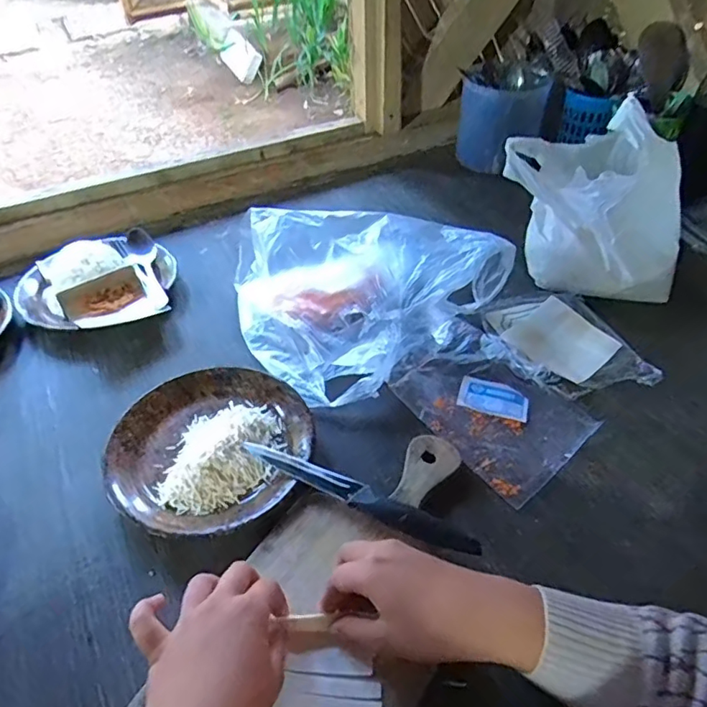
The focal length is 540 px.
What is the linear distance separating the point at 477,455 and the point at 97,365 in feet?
1.374

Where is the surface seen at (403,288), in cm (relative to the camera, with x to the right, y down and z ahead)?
(5.5, -7.2, 59.5)

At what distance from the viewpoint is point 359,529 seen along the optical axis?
44.4 cm

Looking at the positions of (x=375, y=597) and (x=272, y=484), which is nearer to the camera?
(x=375, y=597)

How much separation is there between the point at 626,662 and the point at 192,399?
0.422m

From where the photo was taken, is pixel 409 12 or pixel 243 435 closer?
pixel 243 435

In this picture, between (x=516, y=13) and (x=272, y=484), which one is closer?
(x=272, y=484)

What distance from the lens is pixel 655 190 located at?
1.995ft

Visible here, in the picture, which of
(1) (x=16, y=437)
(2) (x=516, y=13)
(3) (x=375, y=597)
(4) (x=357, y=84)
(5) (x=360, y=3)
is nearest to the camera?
(3) (x=375, y=597)

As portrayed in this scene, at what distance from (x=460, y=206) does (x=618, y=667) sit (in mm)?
670

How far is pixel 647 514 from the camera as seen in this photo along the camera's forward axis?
0.481 meters

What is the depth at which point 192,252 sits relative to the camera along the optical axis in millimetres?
753

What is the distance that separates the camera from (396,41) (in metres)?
0.811

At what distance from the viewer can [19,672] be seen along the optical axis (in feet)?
1.240

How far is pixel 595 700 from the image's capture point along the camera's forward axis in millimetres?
315

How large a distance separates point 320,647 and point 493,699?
0.123 meters

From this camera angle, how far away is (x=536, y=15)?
3.287ft

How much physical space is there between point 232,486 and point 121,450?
4.32 inches

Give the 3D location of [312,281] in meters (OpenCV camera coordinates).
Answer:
(-0.048, -0.085, 0.631)

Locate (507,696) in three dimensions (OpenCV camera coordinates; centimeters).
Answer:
(10.5, 23.4, 36.7)

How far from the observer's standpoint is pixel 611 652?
31.7cm

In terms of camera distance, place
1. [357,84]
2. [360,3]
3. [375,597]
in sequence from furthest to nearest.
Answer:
1. [357,84]
2. [360,3]
3. [375,597]

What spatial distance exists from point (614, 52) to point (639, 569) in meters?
0.804
